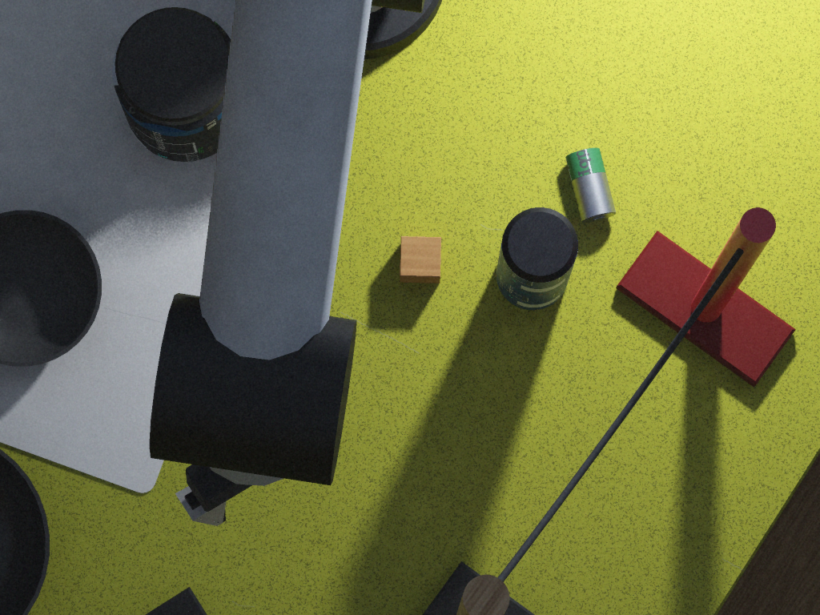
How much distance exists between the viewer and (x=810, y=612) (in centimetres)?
315.3

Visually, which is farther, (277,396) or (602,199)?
(602,199)

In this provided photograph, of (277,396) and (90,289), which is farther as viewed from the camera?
(90,289)

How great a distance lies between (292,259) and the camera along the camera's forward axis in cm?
180.0

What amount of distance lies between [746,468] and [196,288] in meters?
0.422

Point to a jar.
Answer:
(173,82)

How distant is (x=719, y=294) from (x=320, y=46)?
517 mm

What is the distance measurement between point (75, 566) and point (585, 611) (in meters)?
0.370

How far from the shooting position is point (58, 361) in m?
2.316

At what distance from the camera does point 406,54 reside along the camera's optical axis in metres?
2.354

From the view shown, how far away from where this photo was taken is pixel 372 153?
7.686 feet

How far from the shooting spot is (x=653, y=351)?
7.614 feet

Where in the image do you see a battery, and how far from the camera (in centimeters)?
(590, 185), 231.3 centimeters

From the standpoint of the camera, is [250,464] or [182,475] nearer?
[250,464]

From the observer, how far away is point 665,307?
231.1 centimetres

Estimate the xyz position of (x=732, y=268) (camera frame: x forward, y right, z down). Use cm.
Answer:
(203.7, 20.7, -2.5)

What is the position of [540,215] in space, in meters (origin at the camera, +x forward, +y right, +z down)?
(2.200, 0.090, -0.064)

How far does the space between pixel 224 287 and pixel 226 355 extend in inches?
1.53

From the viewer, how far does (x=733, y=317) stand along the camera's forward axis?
7.578 feet
